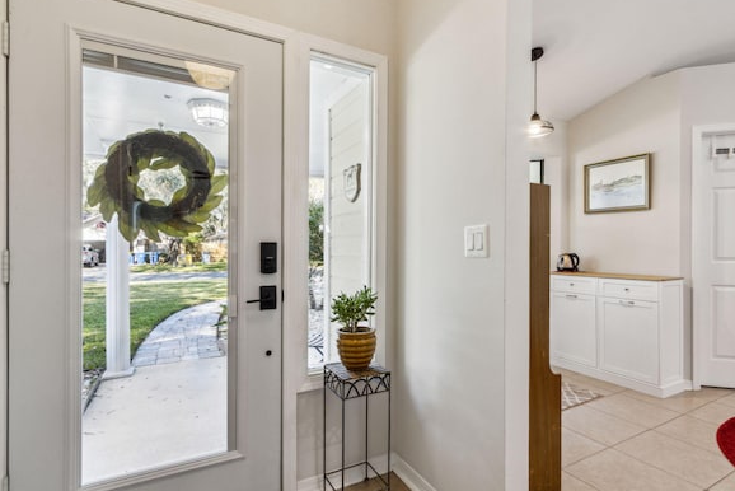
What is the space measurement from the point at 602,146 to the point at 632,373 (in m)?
2.25

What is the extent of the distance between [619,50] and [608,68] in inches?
10.1

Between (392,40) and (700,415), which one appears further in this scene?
(700,415)

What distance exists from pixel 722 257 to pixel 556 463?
106 inches

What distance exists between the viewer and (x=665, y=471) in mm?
1947

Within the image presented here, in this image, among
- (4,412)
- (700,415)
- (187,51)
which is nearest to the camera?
(4,412)

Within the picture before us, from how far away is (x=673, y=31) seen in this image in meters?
2.86

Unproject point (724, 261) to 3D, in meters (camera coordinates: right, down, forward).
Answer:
(3.05, 0.14, 3.09)

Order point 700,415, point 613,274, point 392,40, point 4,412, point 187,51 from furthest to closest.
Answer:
point 613,274, point 700,415, point 392,40, point 187,51, point 4,412

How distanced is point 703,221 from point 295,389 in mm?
3636

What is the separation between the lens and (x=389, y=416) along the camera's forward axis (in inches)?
72.2

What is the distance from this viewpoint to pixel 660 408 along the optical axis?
2717 mm

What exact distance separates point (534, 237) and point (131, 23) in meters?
1.86

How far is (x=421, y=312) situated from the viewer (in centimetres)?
187

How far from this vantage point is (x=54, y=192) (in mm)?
1418

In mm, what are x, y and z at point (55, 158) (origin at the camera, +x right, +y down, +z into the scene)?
(-1130, -315, 1419)

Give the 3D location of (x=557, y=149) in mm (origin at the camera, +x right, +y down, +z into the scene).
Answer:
(2138, -1075, 4164)

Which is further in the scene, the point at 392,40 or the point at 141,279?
the point at 392,40

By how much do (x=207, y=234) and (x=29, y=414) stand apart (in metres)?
0.87

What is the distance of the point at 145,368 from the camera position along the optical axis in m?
1.58

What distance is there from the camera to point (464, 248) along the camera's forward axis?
1575mm

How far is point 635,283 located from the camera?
304cm

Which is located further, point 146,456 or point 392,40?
point 392,40
